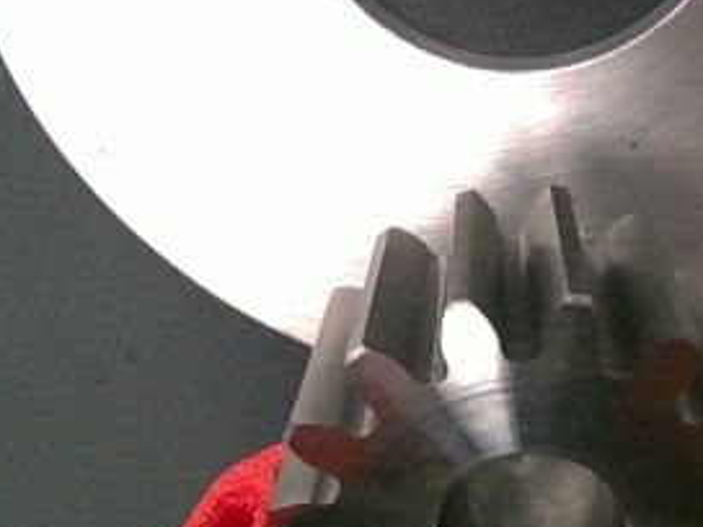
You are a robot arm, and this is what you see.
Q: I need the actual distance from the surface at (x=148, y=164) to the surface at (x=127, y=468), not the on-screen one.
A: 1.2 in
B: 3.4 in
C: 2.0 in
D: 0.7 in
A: C: 2.0 in
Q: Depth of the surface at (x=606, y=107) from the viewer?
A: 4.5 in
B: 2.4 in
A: A: 4.5 in
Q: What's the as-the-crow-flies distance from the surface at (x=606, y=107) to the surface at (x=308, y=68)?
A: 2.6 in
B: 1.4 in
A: B: 1.4 in
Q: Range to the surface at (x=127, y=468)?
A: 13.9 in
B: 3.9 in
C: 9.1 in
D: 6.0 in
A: D: 6.0 in
